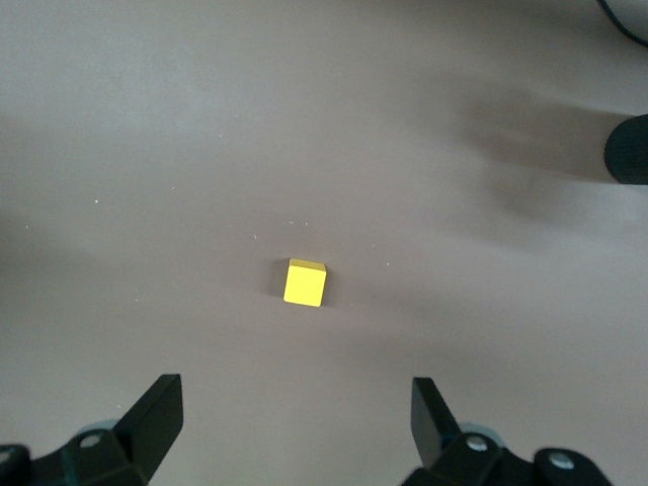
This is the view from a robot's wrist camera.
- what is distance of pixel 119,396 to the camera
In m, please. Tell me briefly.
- Pixel 119,396 sits 0.584 m from the camera.
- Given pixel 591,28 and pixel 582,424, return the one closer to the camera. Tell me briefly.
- In the comparison between pixel 591,28 and pixel 582,424, the closer to the camera is pixel 591,28.
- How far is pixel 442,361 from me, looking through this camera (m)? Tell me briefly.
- The distance between the lens and pixel 442,361 is 0.602 m.
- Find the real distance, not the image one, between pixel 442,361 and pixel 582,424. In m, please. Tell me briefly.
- The real-world distance between pixel 442,361 and pixel 582,424 is approximately 0.268 m.
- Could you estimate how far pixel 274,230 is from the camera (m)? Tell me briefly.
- Pixel 274,230 is at a depth of 0.552 m.
